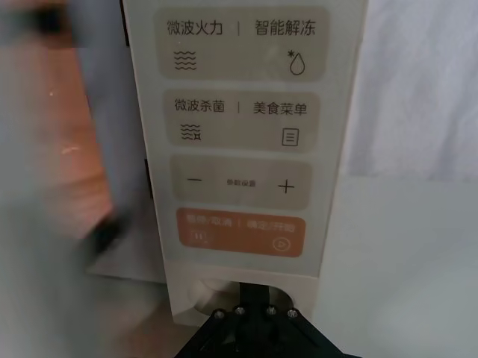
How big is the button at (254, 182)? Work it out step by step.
True size ≈ 5.8 cm
Edges: (171, 178), (310, 186)
Size in pixels = √((310 - 171)² + (186 - 178)²) = 139 px
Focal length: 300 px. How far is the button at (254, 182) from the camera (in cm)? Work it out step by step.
Distance from the camera = focal length · true size / size in pixels = 300 · 5.8 / 139 = 12.5 cm
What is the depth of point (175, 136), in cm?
11.8
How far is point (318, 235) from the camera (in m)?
0.130
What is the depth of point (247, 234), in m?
0.135
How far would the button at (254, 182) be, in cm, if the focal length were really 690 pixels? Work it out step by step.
Distance from the camera = focal length · true size / size in pixels = 690 · 5.8 / 139 = 28.8 cm
